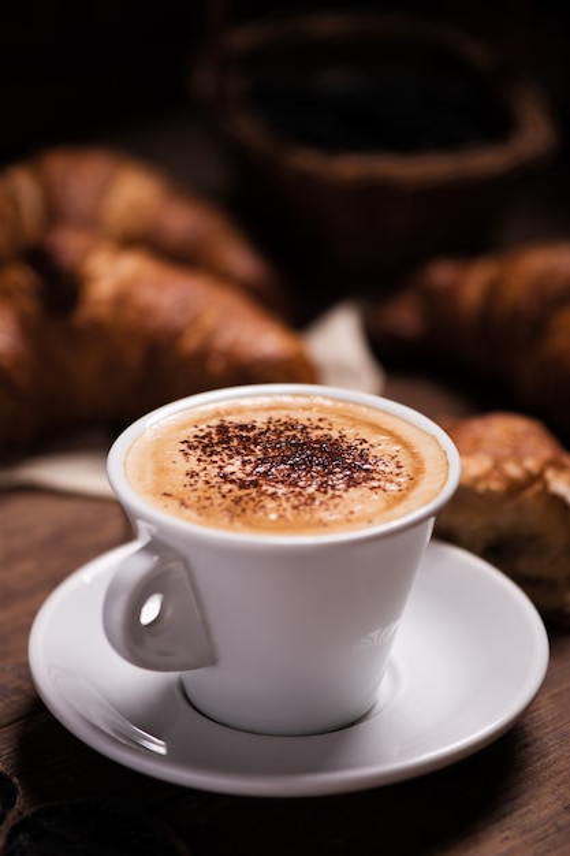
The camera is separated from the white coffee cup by 45.2 centimeters.
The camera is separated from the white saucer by 46.5 centimeters.
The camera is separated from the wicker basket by 81.8 centimeters.
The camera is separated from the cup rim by 43.9 centimeters.
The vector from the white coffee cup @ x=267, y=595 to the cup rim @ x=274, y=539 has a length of 2.0 centimeters.
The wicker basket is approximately 16.3 centimeters in width.
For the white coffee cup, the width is 9.1 centimeters.
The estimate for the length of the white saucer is 13.6 centimeters.
